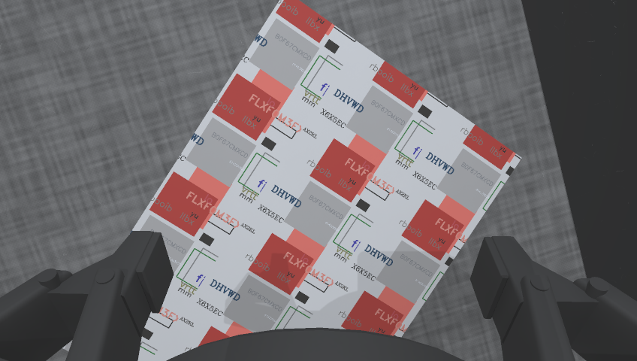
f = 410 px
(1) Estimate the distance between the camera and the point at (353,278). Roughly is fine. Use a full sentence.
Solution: The distance from the camera to the point at (353,278) is 0.31 m.
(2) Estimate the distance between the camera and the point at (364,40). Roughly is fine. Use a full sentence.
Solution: The distance from the camera to the point at (364,40) is 0.29 m.
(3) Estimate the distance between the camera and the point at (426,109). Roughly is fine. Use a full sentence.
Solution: The distance from the camera to the point at (426,109) is 0.30 m.
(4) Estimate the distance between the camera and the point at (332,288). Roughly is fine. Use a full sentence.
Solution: The distance from the camera to the point at (332,288) is 0.31 m.
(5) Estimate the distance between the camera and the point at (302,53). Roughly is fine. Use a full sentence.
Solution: The distance from the camera to the point at (302,53) is 0.29 m.
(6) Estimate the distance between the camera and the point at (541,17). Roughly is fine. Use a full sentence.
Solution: The distance from the camera to the point at (541,17) is 1.10 m.
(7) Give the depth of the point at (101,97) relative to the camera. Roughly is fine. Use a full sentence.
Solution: The distance from the camera to the point at (101,97) is 0.28 m.
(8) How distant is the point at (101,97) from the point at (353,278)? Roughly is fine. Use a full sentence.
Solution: The vector from the point at (353,278) to the point at (101,97) has a length of 0.22 m.
